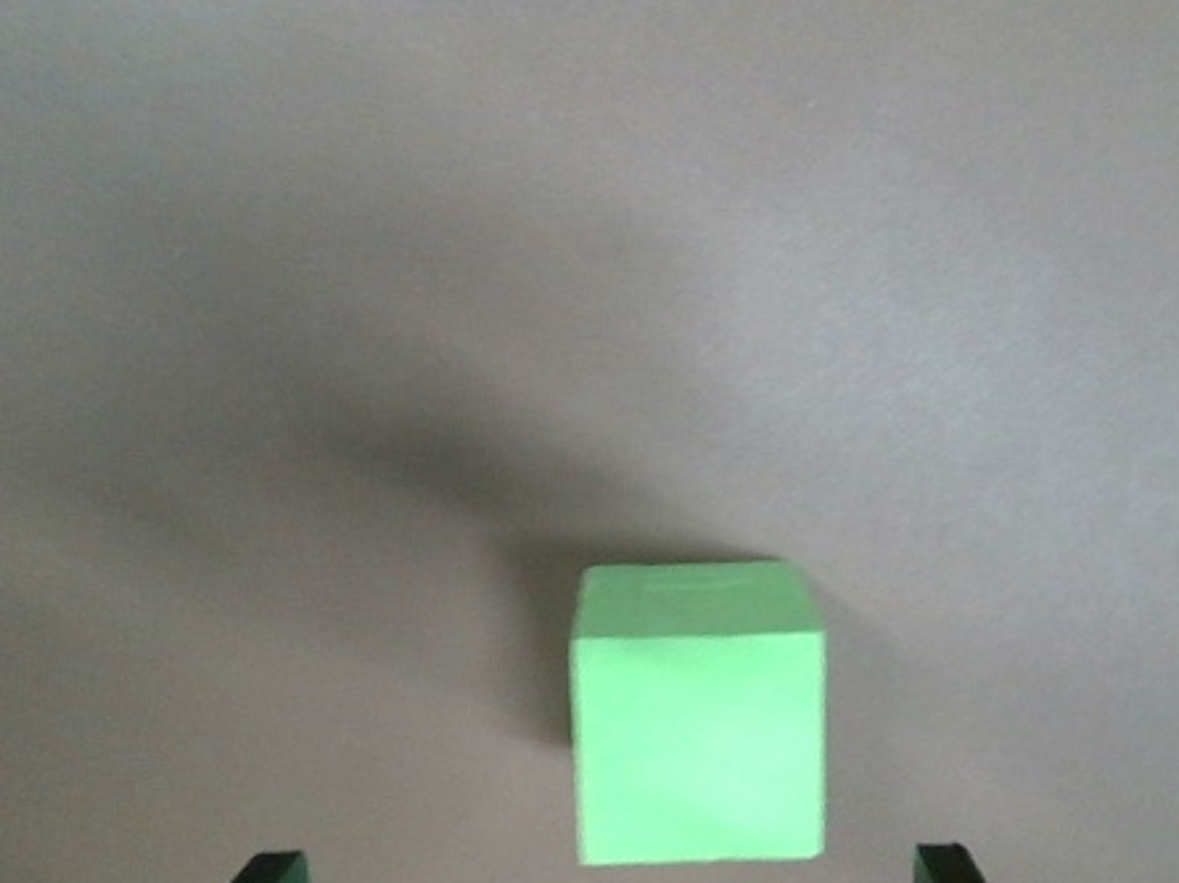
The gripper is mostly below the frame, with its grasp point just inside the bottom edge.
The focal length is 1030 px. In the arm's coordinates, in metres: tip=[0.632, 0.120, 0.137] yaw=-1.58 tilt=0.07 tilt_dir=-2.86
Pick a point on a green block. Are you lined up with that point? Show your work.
Green block: pixel (699, 712)
Spot straight below the gripper: (627, 671)
Error right in the picture ≈ 0.017 m
Error up in the picture ≈ -0.011 m
Picture right, in the arm's axes = (cos(yaw), sin(yaw)) = (cos(-1.58), sin(-1.58)) = (-0.009, -1.000)
Picture up, in the arm's axes = (-sin(yaw), cos(yaw)) = (1.000, -0.009)
Move = error right × picture right + error up × picture up = 0.017 × (-0.009, -1.000) + (-0.011) × (1.000, -0.009) = (-0.011, -0.017) m
Goal = tip + move = (0.632, 0.120) + (-0.011, -0.017) = (0.621, 0.103) m
Length of the move = √((-0.011)² + (-0.017)²) = 0.02025 m
Lined up (within 0.02 m)? 0.02025 ≥ 0.02, so no
